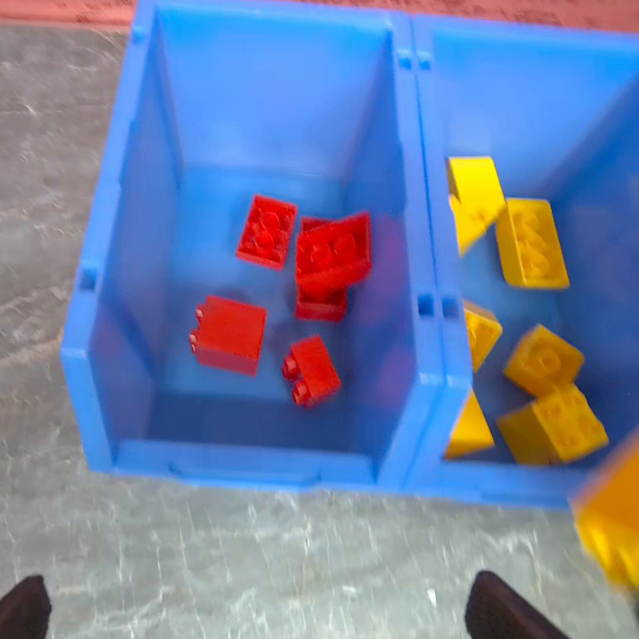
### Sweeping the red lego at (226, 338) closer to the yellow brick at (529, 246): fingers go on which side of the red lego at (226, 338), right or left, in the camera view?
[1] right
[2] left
2

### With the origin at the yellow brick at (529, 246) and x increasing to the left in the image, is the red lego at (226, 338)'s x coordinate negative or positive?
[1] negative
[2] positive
2

